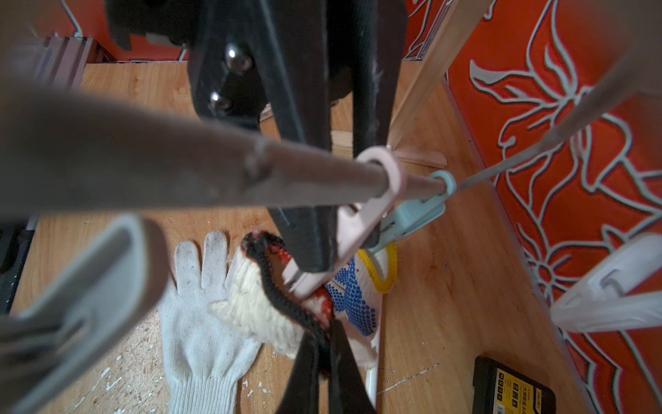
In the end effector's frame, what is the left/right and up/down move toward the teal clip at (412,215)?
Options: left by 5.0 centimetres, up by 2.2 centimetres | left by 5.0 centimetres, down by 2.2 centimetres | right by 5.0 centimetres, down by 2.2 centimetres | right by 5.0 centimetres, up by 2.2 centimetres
right by 5.0 centimetres, up by 2.2 centimetres
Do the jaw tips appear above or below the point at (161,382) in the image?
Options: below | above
above
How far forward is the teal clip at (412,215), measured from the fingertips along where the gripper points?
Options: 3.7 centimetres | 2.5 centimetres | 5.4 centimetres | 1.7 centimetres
5.4 centimetres
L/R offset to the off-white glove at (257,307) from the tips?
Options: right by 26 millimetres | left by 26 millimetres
left by 26 millimetres
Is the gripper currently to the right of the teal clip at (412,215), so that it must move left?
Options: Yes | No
No
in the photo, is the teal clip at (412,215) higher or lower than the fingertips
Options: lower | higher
higher
